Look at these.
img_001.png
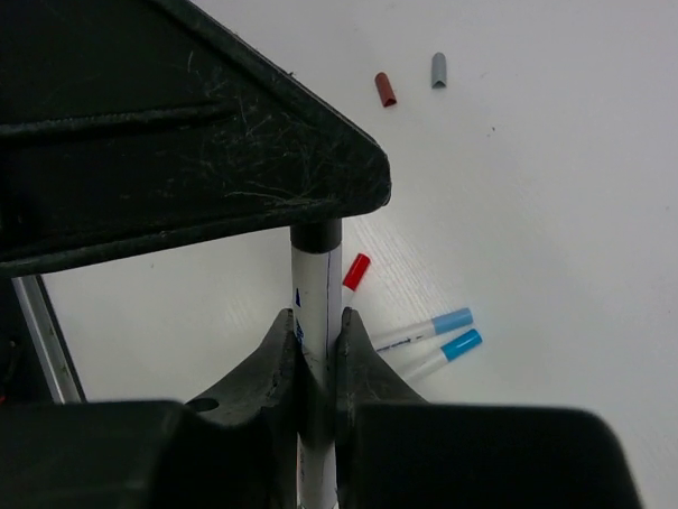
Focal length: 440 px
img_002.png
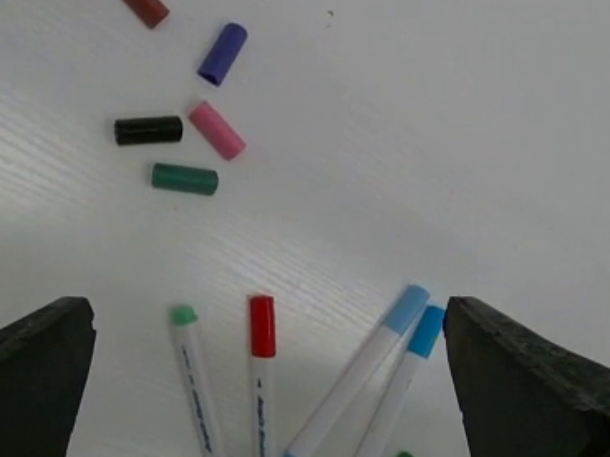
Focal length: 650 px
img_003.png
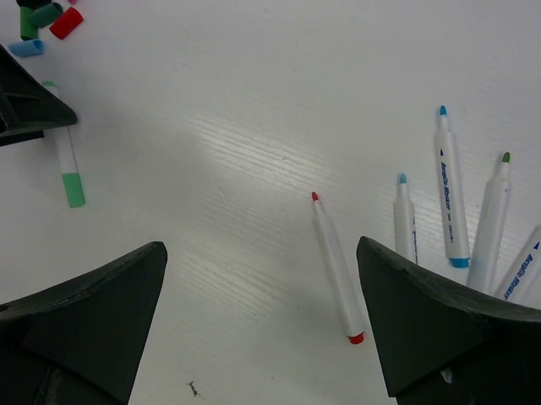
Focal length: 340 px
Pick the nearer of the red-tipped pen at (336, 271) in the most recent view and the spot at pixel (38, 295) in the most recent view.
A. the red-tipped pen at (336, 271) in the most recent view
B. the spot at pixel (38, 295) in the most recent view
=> B. the spot at pixel (38, 295) in the most recent view
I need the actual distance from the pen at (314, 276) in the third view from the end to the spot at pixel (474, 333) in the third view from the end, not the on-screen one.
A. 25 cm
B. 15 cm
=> A. 25 cm
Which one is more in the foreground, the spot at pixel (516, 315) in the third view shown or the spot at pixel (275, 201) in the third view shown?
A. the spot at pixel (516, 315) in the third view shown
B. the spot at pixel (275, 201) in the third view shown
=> A. the spot at pixel (516, 315) in the third view shown
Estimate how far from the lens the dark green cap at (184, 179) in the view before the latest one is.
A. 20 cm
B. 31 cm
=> B. 31 cm
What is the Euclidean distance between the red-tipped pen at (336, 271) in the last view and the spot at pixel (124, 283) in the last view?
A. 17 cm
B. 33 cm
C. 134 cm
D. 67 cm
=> A. 17 cm
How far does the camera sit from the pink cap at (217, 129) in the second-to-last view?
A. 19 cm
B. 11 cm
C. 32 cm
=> C. 32 cm
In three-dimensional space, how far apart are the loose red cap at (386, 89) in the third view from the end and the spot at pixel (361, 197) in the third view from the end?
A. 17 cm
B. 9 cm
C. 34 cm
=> C. 34 cm
